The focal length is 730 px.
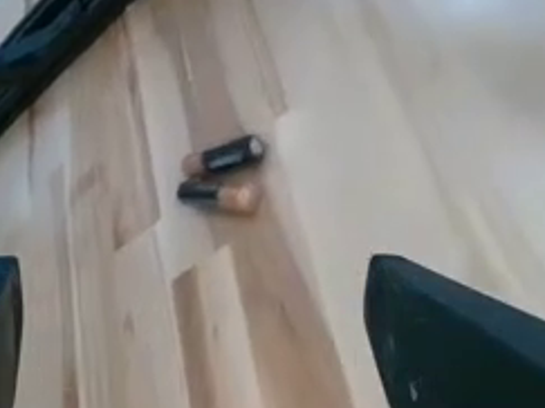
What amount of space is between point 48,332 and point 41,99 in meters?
0.200

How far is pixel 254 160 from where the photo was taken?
373mm

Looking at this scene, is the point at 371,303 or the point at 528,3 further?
the point at 528,3

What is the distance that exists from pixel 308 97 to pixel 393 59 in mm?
47

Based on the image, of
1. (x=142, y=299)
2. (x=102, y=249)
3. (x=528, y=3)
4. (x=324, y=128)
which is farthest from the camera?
(x=102, y=249)

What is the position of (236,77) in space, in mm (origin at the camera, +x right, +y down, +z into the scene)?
(-21, -70, 404)

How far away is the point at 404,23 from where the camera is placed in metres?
0.339

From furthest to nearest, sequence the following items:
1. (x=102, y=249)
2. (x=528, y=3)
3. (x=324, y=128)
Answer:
(x=102, y=249)
(x=324, y=128)
(x=528, y=3)

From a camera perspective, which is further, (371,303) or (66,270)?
(66,270)

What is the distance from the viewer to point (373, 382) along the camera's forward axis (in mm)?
298

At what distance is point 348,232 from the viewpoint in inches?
12.83

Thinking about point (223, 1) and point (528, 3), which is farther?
point (223, 1)

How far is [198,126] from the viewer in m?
0.414

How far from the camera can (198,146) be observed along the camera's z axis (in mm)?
408

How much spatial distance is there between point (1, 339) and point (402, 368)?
5.2 cm

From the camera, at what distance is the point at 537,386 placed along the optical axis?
0.075 metres

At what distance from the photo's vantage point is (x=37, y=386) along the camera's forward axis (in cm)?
44.5

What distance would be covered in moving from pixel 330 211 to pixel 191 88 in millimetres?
139

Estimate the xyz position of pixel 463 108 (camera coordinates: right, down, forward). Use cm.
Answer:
(7.4, -3.9, 30.7)

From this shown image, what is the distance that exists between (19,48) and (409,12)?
1.034ft

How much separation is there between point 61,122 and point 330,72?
24.6 centimetres

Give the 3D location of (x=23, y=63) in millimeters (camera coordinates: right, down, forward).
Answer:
(-189, -107, 525)

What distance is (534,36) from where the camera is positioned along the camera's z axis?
296 mm
